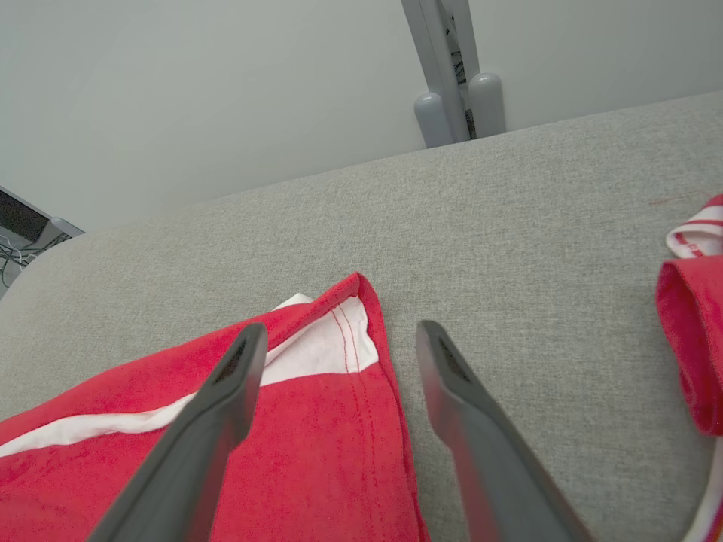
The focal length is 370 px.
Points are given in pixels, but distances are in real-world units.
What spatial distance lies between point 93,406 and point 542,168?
321mm

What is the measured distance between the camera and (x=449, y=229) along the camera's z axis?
9.49 inches

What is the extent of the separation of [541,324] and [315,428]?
0.122m

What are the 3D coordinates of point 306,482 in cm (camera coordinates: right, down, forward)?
(-2.6, 9.8, 16.3)

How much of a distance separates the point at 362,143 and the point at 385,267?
1.368ft

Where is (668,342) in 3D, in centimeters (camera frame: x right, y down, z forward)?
(12.5, 2.9, 15.4)

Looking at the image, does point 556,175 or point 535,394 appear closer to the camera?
point 535,394

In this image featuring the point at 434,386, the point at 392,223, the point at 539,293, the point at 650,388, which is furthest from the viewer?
the point at 392,223

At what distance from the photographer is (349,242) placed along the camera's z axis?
0.863 feet

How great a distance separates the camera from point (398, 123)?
567 millimetres

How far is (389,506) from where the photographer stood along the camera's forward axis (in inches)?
5.80

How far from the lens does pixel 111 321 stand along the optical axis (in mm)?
314

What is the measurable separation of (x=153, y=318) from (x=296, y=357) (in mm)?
161

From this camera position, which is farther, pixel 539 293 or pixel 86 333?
pixel 86 333

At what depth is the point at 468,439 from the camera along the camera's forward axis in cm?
7.6

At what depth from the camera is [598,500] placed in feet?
0.433

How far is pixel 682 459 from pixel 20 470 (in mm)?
351

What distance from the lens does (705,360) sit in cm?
12.9

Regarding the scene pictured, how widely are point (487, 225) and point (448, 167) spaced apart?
6.3cm

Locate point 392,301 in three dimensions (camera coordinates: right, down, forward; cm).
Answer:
(1.8, 1.8, 22.2)

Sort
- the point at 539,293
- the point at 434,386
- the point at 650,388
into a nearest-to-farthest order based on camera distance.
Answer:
the point at 434,386
the point at 650,388
the point at 539,293

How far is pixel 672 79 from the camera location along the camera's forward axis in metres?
0.452

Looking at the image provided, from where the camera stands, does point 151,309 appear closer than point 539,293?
No
